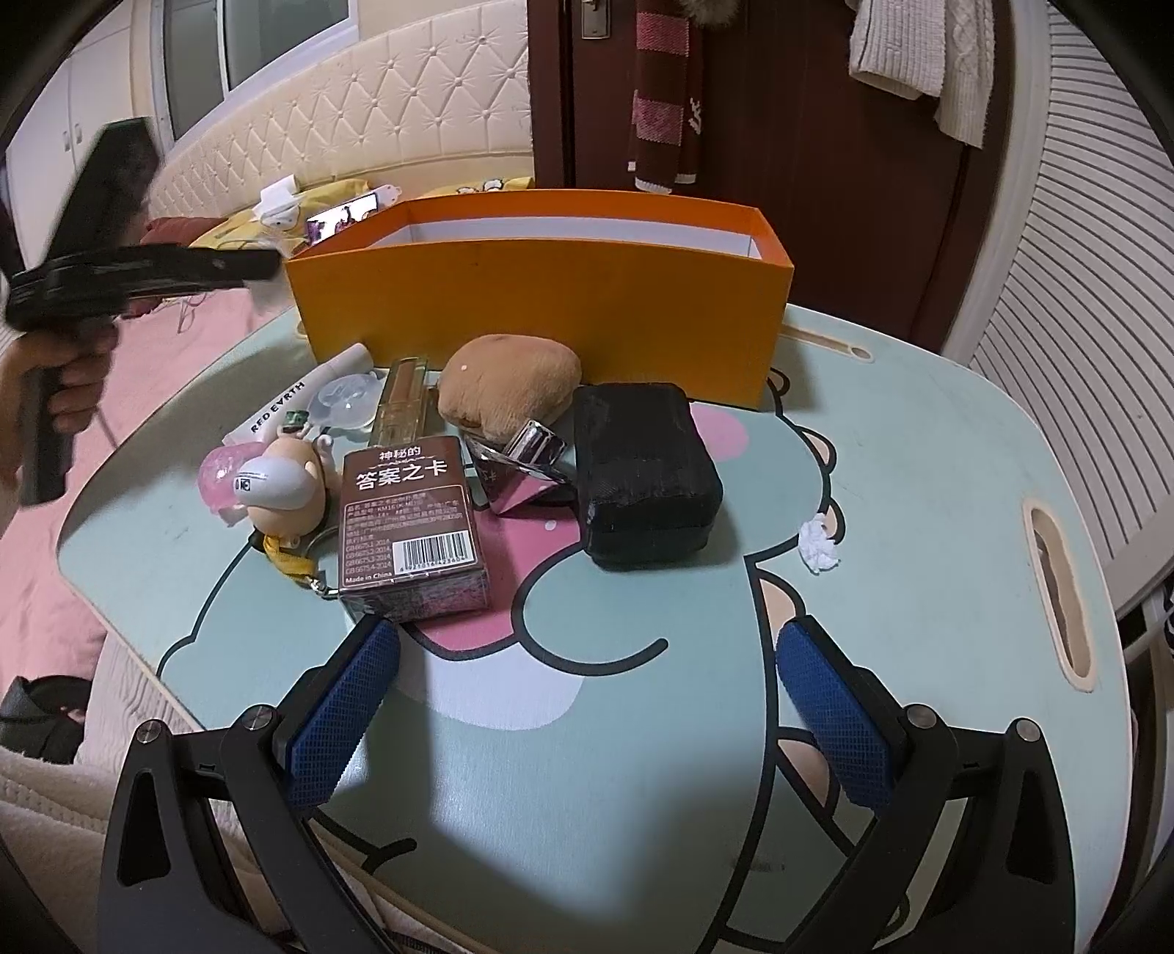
Would you mind estimating how wide the black block is? -> 3.8 centimetres
What's the camera depth reading for the tan plush at 499,382? -> 15.1 centimetres
